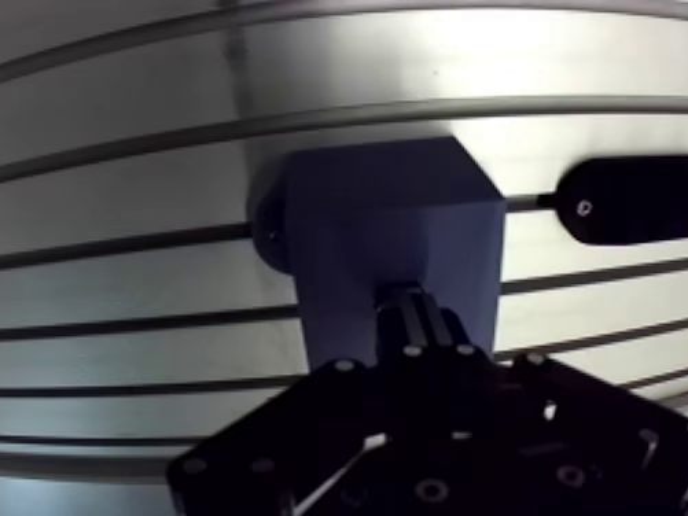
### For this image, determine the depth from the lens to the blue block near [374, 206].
The depth is 173 mm.

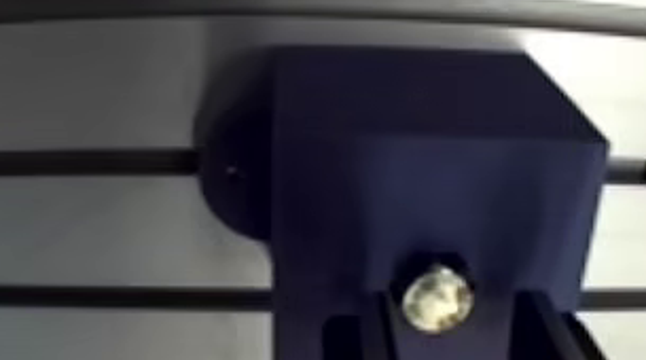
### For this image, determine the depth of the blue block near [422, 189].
The depth is 173 mm.

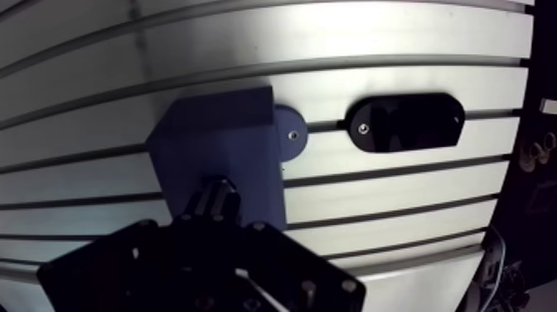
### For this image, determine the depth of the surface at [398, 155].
The depth is 258 mm.

